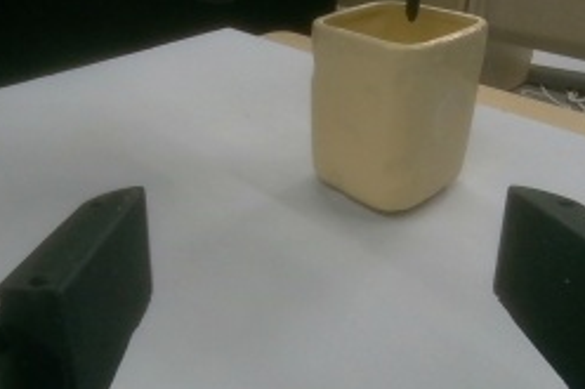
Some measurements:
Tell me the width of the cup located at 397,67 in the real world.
9.8 centimeters
